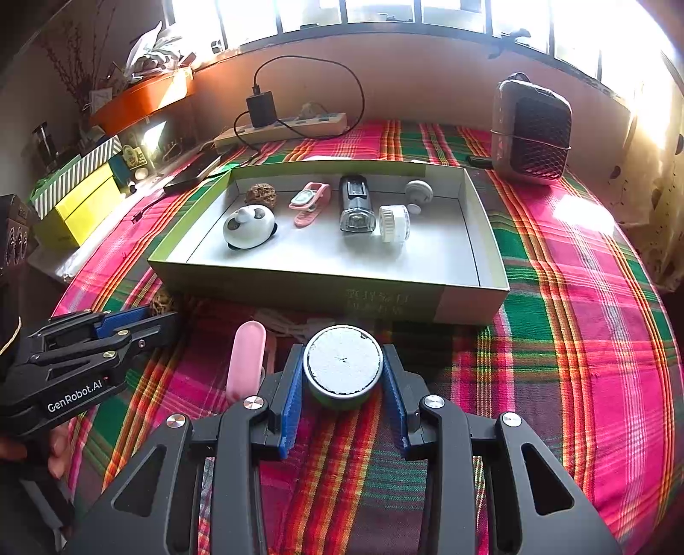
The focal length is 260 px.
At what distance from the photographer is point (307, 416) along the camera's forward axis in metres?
0.121

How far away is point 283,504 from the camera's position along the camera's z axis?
3.57 inches

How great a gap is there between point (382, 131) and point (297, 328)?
0.390m

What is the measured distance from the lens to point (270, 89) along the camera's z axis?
43.5cm

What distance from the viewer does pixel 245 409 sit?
0.074 metres

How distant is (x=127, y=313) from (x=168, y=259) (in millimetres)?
59

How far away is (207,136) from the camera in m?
0.530

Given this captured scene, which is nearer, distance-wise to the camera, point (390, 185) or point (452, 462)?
point (452, 462)

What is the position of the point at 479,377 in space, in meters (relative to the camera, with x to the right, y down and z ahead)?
(0.076, 0.050, 0.124)

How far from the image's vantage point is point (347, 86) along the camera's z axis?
0.411 m

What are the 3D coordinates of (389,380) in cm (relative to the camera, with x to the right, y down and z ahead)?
(1.9, 3.5, 9.4)

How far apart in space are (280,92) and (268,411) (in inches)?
23.28

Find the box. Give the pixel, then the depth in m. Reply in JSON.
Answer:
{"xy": [299, 290], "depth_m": 0.145}

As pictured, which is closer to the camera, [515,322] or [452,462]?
[452,462]

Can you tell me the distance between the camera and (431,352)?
13.7 centimetres

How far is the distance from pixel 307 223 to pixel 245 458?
0.191 metres

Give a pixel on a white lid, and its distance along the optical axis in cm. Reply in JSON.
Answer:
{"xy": [343, 366], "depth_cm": 10.6}

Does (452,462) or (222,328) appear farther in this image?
(222,328)

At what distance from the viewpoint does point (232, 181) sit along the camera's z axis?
0.253 metres
